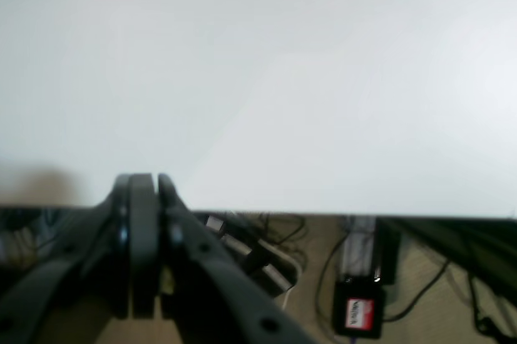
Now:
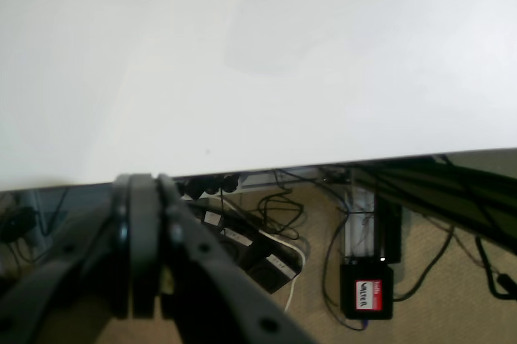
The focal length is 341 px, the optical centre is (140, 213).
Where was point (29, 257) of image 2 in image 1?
[32, 245]
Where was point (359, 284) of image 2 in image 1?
[351, 302]
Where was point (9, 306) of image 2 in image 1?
on the gripper
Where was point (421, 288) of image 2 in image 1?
[412, 311]
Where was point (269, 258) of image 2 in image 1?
[267, 267]
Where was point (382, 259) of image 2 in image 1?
[376, 279]
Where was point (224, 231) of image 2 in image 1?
[225, 237]
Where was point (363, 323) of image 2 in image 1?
[351, 340]
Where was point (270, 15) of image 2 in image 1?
[284, 74]
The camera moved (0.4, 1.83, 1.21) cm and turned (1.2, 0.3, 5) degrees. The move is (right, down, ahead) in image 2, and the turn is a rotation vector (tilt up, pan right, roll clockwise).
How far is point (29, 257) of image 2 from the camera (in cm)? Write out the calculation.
In image 1: (32, 245)
Lens distortion: small
Without the rotation = (32, 245) rotated by (-1.2, -0.3, -5) degrees = (33, 262)
Parallax in y = 262 - 257 = 5 px, too small to triangulate
Depth by eye ≈ 100.1 cm
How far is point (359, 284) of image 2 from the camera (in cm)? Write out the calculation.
In image 1: (351, 302)
Lens distortion: small
Without the rotation = (351, 302) rotated by (-1.2, -0.3, -5) degrees = (357, 291)
Parallax in y = 291 - 284 = 7 px, too small to triangulate
Depth by eye ≈ 81.3 cm
